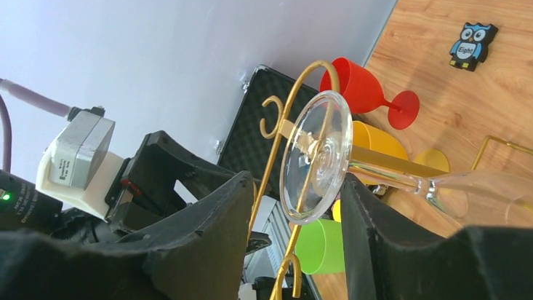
<question>Where should a highlight box go to cover the owl sticker at (470, 49), right or left?</question>
<answer>Right</answer>
<question>Scanning the picture right to left like Arabic text, which would you reach first, the green cup at (326, 249) or the owl sticker at (470, 49)?</question>
<answer>The owl sticker</answer>
